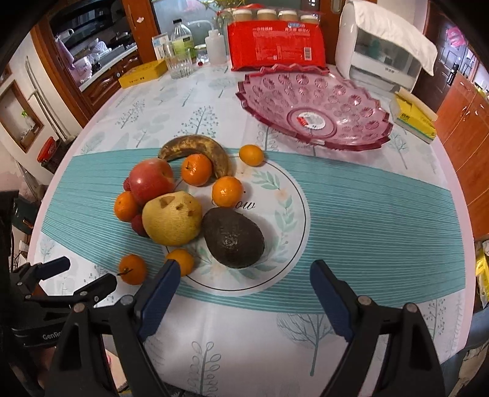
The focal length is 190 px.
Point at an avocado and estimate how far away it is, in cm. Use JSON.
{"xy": [235, 240], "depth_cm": 18.0}
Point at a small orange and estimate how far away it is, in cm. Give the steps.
Position in the image: (228, 188)
Endpoints: (211, 191), (243, 191)
Size in the image = 243 − 211 = 32 px
True size ≈ 3.8 cm
Distance from the camera = focal length × true size ÷ size in the image = 190 × 3.8 ÷ 32 = 22.6 cm
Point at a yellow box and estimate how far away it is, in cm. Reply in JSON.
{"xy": [150, 71], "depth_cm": 44.4}
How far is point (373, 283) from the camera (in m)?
0.189
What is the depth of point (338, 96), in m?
0.311
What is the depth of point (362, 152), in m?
0.279
